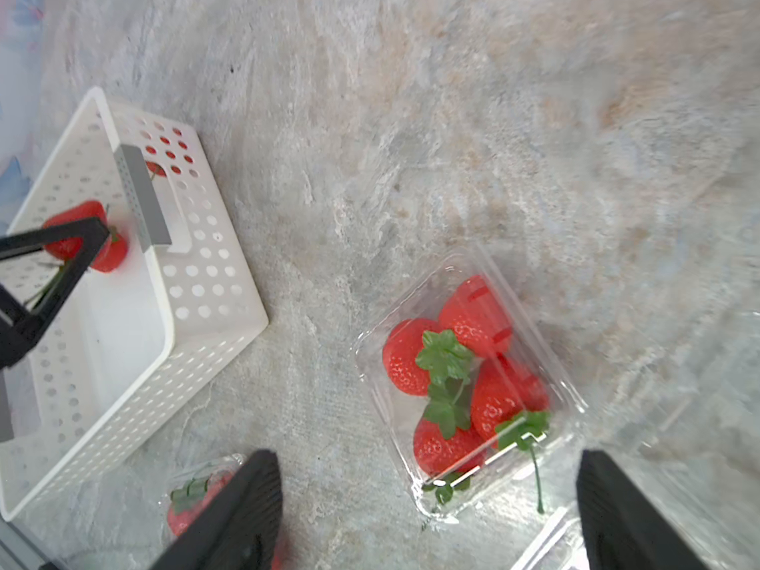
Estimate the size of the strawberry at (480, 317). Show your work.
Real span ≈ 3.6 cm
Endpoints: (453, 293), (509, 343)
Span in pixels = √((509 - 453)² + (343 - 293)²) = 75 px
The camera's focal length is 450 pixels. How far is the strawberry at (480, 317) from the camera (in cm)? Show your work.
Distance from the camera = focal length × real span / span in pixels = 450 × 3.6 / 75 = 21.6 cm
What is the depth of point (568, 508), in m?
0.229
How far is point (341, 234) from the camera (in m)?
0.316
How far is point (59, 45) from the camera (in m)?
0.566
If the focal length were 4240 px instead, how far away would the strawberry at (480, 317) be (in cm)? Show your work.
Distance from the camera = focal length × real span / span in pixels = 4240 × 3.6 / 75 = 203.5 cm
